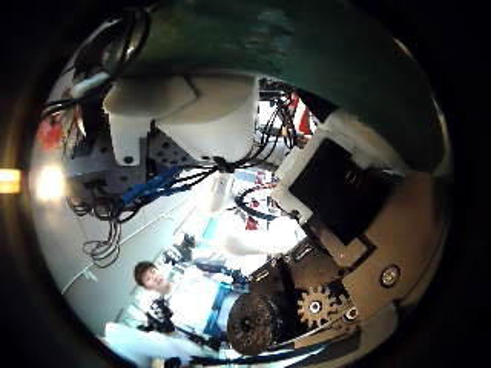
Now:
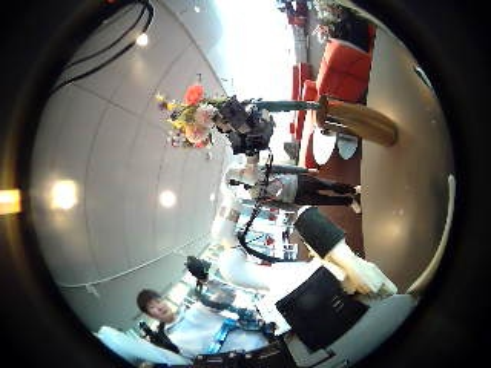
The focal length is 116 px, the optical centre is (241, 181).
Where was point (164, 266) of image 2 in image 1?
[155, 231]
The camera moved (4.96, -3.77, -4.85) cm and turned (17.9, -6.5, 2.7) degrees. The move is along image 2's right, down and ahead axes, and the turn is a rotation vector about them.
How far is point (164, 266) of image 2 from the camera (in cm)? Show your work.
In image 1: (155, 231)
Lens distortion: too large to triangulate
Depth ≈ 180.7 cm
